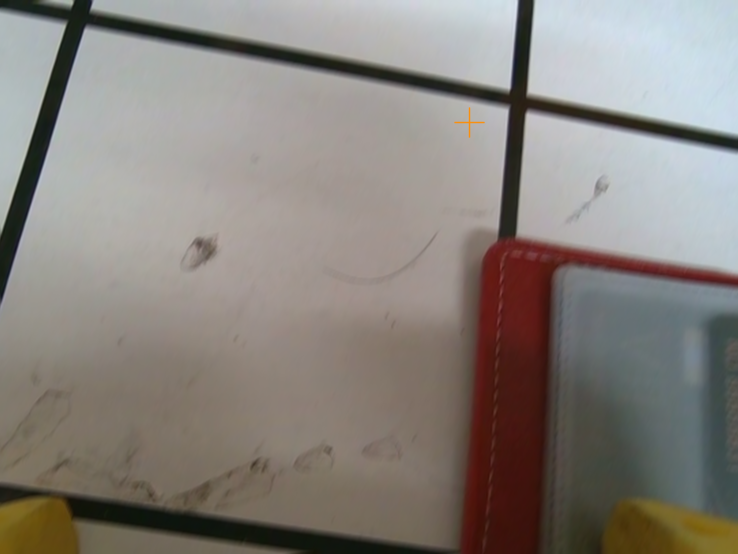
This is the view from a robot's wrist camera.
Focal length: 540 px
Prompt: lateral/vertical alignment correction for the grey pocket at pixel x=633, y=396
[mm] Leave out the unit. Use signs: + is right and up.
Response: 56, 16

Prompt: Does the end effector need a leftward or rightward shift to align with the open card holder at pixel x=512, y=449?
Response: right

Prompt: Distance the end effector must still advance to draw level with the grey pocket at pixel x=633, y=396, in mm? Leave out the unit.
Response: 17

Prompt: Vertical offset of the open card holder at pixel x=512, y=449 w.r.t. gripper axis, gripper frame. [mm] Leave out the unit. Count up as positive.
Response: 7

